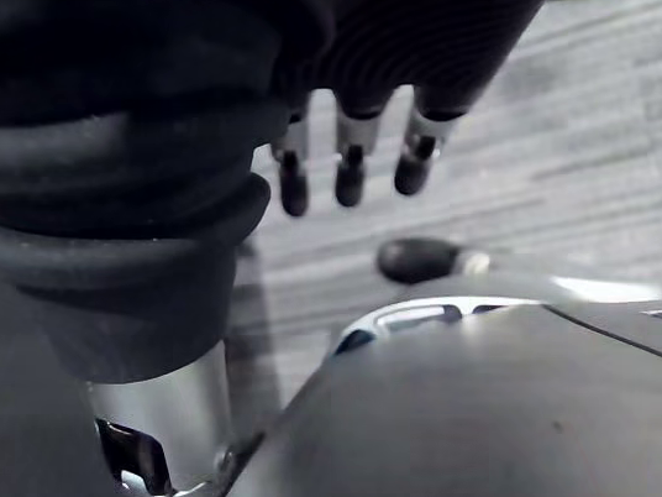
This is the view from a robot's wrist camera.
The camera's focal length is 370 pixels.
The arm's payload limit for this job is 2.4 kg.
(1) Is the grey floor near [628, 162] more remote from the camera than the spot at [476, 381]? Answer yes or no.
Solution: Yes.
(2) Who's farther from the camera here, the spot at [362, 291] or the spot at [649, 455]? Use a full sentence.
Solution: Of the spot at [362, 291] and the spot at [649, 455], the more remote from the camera is the spot at [362, 291].
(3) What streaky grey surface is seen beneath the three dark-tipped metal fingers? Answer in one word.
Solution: Floor
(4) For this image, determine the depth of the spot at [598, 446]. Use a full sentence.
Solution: The estimated depth of the spot at [598, 446] from the camera is 7.4 cm.
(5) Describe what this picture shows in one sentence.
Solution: A close-up of robot parts, with a black ribbed sleeve on the left, metal fingers with dark tips, and a smooth grey curved surface, above a streaky grey floor.
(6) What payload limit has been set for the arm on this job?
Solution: The payload limit is 2.4 kg.
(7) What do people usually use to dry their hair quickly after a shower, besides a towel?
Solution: A hair dryer
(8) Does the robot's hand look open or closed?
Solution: It looks open
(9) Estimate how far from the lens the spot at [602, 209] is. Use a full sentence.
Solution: The spot at [602, 209] appears at a camera distance of 46.8 cm.
